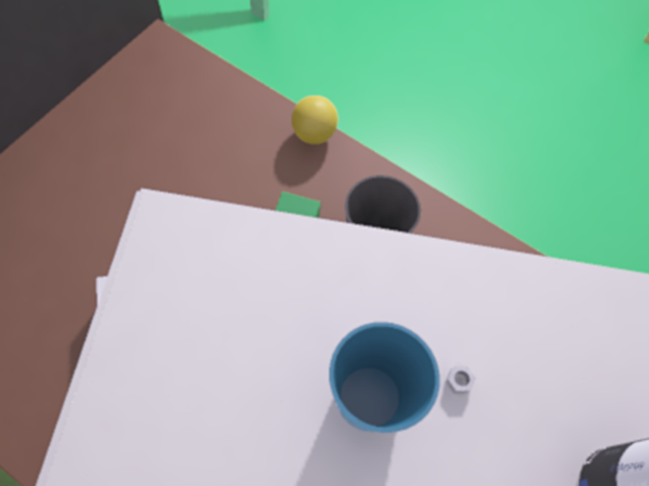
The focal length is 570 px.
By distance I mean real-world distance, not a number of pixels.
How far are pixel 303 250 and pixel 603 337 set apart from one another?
0.262 meters

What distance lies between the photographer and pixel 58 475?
40.4cm

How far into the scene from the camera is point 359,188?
2.312ft

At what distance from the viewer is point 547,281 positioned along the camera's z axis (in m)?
0.493

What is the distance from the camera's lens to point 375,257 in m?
0.494

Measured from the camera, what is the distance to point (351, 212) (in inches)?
28.52

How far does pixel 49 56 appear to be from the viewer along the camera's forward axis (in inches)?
30.98

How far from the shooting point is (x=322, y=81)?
6.858ft

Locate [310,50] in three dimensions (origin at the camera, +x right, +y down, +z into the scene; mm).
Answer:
(-51, -714, 2150)

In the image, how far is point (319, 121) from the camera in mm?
787

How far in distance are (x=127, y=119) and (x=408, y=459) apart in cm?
64.8

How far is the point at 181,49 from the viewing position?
2.973ft

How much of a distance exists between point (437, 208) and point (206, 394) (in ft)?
1.565

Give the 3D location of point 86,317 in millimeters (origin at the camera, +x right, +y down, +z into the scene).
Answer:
(-298, 93, 708)

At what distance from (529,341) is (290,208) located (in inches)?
14.20

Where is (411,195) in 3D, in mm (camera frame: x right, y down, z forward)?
(106, -58, 698)

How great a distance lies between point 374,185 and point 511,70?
168.2 cm

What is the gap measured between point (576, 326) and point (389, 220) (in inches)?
12.86
